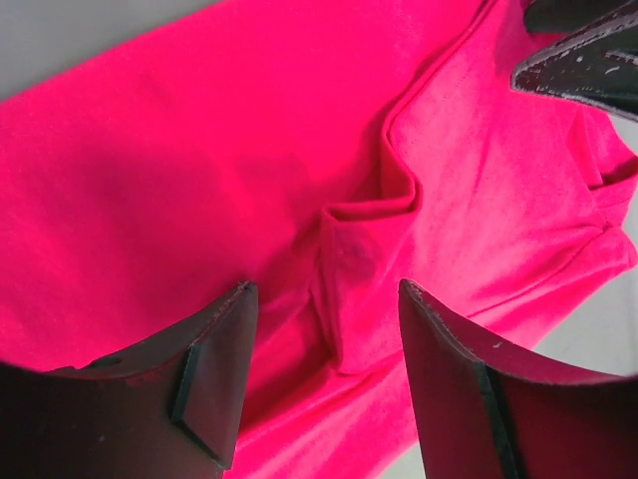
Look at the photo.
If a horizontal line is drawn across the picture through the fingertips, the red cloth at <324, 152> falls above it.
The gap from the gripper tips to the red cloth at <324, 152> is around 54 mm.
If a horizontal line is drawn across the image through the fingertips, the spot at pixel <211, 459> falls below it.
